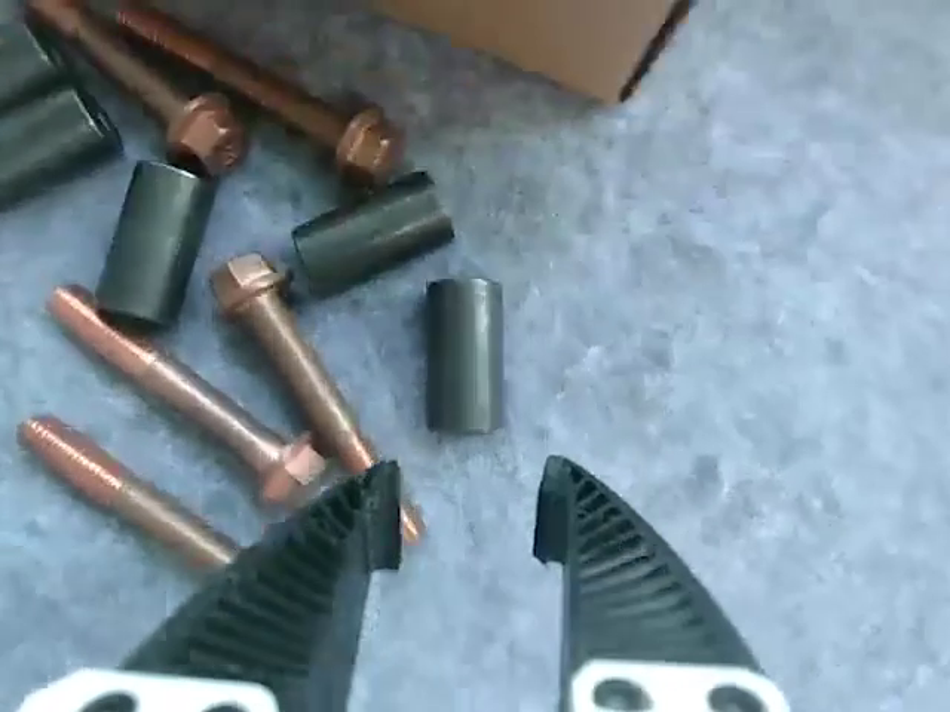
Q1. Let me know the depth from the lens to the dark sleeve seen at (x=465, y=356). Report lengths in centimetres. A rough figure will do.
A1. 15 cm or so.

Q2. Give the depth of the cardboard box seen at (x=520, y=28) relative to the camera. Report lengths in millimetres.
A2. Estimated at 153 mm.

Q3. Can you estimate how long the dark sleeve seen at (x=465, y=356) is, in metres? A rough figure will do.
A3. 0.04 m.

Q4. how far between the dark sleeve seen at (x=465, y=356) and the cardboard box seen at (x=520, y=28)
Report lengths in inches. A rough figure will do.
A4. roughly 3 in

